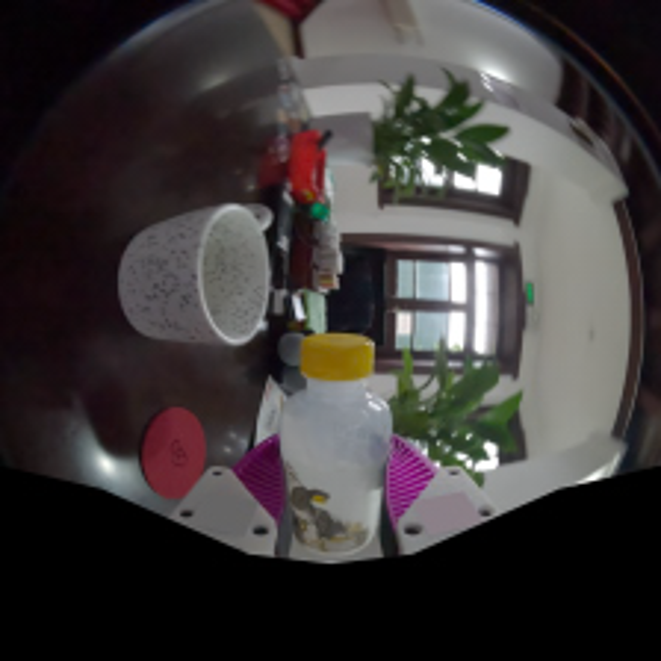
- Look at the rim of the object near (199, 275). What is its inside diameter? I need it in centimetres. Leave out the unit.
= 9
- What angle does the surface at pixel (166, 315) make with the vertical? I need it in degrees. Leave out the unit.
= 0
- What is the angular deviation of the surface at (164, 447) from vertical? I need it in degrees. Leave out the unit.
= 88
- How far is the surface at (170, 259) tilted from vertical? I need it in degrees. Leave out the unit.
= 2
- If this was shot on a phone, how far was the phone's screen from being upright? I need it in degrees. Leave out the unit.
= 10
